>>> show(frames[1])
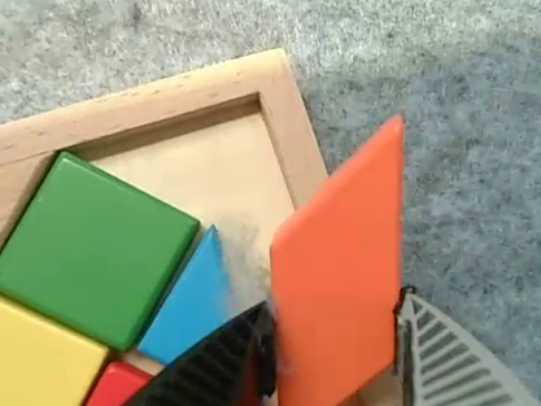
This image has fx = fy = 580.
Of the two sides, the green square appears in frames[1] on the left.
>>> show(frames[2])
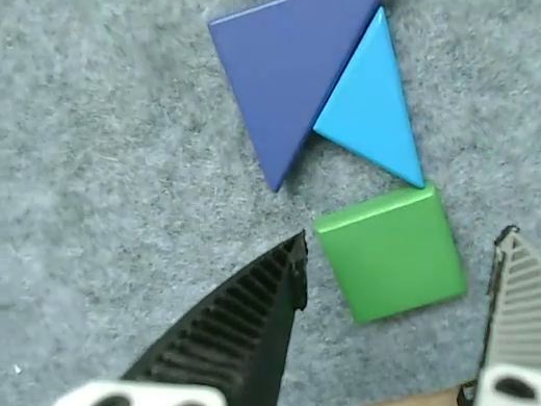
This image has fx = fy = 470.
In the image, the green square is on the right.
